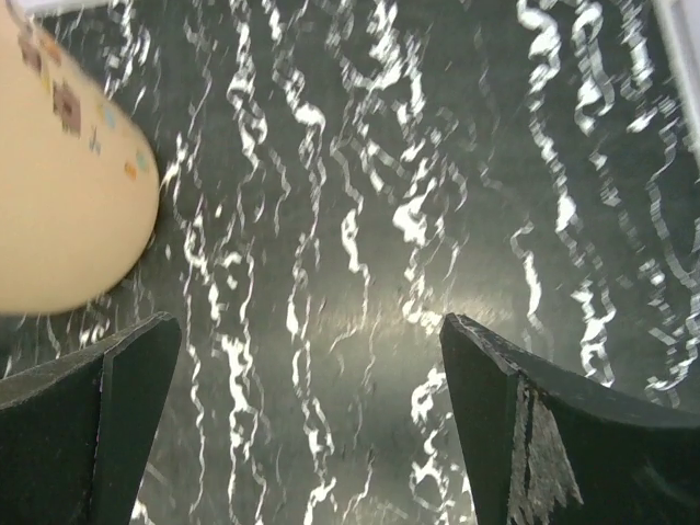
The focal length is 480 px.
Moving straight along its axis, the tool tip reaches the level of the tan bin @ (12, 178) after 5.1 in.
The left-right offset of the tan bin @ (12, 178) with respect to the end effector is 6.7 in left.
